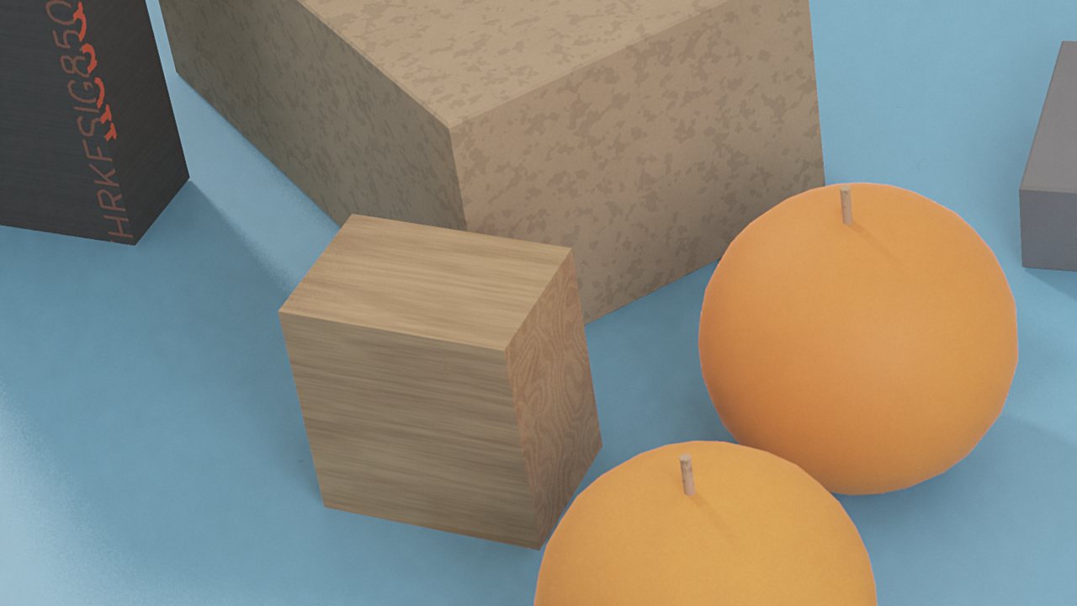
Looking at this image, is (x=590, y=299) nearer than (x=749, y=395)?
No

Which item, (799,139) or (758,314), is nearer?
(758,314)

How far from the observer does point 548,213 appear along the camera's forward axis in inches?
31.17

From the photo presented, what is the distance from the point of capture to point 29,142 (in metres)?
0.868

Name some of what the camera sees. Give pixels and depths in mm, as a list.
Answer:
- block (444, 379): 725 mm

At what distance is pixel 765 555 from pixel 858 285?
0.092 m

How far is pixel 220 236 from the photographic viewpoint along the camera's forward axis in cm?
87.7

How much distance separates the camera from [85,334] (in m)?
0.848

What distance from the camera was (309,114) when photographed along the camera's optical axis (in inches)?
33.57

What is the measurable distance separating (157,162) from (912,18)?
0.238 m

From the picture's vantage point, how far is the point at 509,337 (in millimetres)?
714

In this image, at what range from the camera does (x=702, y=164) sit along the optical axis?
0.814 meters

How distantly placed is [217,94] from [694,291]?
0.184 metres

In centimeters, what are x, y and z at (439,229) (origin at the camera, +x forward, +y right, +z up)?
(75.3, -2.5, 1.9)

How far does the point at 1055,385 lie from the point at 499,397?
15.4cm

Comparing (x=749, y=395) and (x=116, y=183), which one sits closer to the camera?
(x=749, y=395)

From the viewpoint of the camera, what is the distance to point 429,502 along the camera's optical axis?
2.479 feet

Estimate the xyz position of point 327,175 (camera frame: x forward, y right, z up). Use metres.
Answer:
(0.861, -0.061, 0.037)
